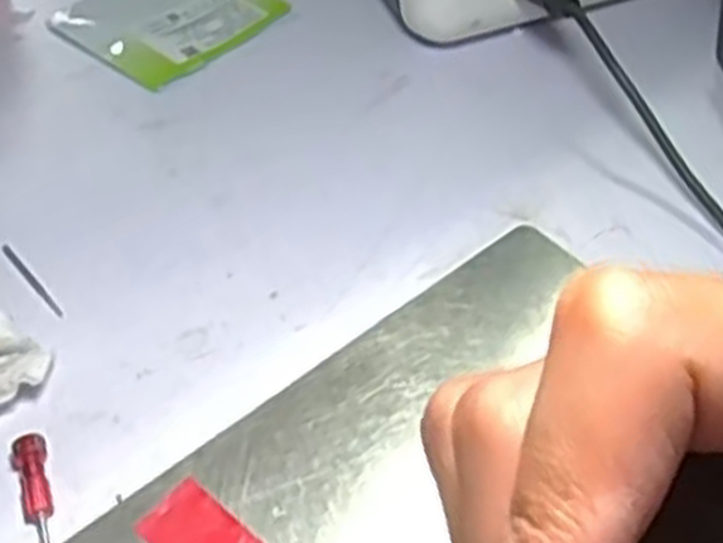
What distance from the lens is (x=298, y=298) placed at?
1.236 ft

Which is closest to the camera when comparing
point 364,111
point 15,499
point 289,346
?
point 15,499

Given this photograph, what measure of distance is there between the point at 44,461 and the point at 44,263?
87mm

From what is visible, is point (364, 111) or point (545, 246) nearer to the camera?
point (545, 246)

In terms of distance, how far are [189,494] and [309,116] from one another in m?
0.185

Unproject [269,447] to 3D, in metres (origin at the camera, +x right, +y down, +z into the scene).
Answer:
(-0.029, 0.056, 0.334)

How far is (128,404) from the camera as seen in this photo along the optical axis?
0.348m

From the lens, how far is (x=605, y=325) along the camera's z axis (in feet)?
0.407

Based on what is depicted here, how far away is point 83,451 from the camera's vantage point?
1.107ft

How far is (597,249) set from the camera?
38.9cm

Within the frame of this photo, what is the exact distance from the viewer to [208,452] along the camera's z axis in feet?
1.099

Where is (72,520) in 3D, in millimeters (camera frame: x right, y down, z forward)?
(-85, 73, 321)

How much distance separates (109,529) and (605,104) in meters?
0.271

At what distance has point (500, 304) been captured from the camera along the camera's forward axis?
1.208ft

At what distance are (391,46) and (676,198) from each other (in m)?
0.162

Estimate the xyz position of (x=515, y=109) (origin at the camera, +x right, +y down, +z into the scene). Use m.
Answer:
(0.070, -0.074, 0.448)

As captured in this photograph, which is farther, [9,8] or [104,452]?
[9,8]

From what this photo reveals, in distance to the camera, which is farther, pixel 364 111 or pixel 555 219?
pixel 364 111

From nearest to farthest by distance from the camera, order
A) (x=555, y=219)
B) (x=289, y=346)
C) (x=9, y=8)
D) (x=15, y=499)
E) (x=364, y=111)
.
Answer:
(x=15, y=499) < (x=289, y=346) < (x=555, y=219) < (x=364, y=111) < (x=9, y=8)

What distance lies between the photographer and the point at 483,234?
395 mm

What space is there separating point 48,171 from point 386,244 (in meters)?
0.147

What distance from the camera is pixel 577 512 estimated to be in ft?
0.401

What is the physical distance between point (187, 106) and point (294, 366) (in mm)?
154
